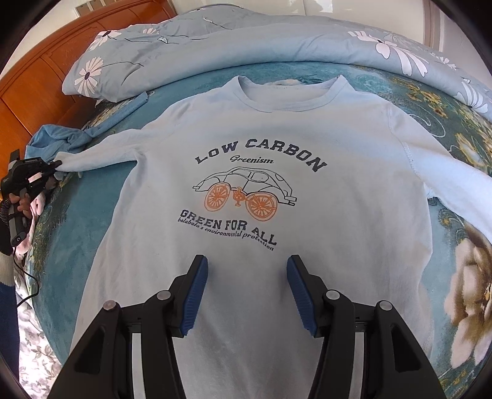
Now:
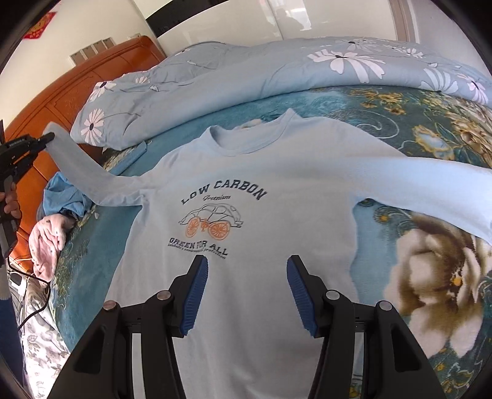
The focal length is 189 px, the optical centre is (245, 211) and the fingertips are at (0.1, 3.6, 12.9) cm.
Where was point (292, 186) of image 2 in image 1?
[357, 162]
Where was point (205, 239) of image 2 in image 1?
[242, 219]
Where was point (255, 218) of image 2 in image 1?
[313, 196]
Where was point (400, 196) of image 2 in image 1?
[459, 202]
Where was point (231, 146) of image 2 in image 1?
[264, 100]
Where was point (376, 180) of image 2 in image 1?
[440, 179]
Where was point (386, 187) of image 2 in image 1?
[448, 190]
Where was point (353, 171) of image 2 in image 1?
[418, 162]
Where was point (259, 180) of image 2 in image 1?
[312, 146]
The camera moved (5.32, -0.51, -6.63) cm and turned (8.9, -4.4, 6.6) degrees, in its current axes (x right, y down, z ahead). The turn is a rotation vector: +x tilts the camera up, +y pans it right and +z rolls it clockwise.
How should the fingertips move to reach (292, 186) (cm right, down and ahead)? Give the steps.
Match in image 1: (357, 162)
Lens distortion: too large to triangulate
Estimated depth: about 20.6 cm
Right of the camera: about 5.3 cm
Down from the camera: about -2.8 cm
Offset = (right, down, depth) - fingertips = (5.3, -2.8, 20.6) - (0.1, 3.6, 12.9) = (5.2, -6.4, 7.7) cm
Between the fingers? no
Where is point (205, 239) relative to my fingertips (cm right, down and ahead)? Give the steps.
Match in image 1: (242, 219)
Lens distortion: small
Without the rotation = (242, 219) rotated by (-8.9, 4.4, -6.6) degrees = (259, 248)
Parallax in x = 259 - 205 = 54 px
Pixels from centre = 259 - 245 = 14 px
Depth = (focal length * move right - pixels from centre * move ahead) / parallax = (189 * 5.32 - 14 * (-6.63)) / 54 = (1005.48 - (-92.82)) / 54 = 1098.3 / 54 = 20.3 cm
Right of the camera: about -4.4 cm
Down from the camera: about 3.2 cm
Offset = (right, down, depth) - fingertips = (-4.4, 3.2, 20.3) - (0.1, 3.6, 12.9) = (-4.5, -0.4, 7.4) cm
Between the fingers? no
